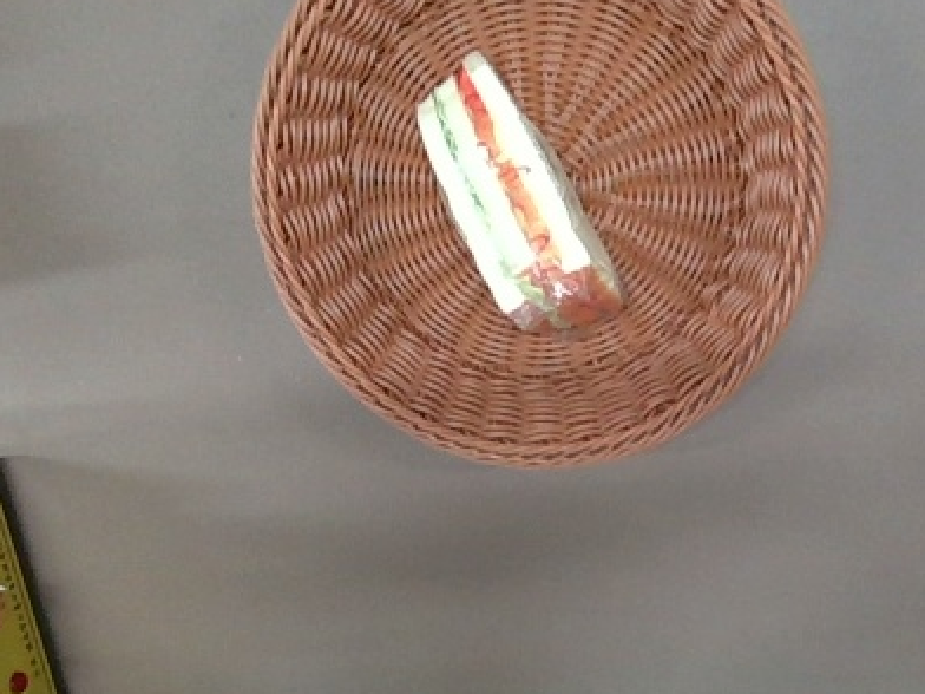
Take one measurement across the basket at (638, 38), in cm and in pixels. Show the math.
Actual span ≈ 28.9 cm
Edge pixels: (253, 171), (824, 171)
Span in the image = 824 − 253 = 571 px
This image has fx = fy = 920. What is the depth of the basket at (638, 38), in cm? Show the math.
Depth = focal length × actual span / span in the image = 920 × 28.9 / 571 = 46.6 cm
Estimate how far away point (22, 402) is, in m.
0.57
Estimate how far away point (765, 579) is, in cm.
58.5
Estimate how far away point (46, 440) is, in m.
0.58
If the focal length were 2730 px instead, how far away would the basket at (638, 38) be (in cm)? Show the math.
Depth = focal length × actual span / span in the image = 2730 × 28.9 / 571 = 138.2 cm
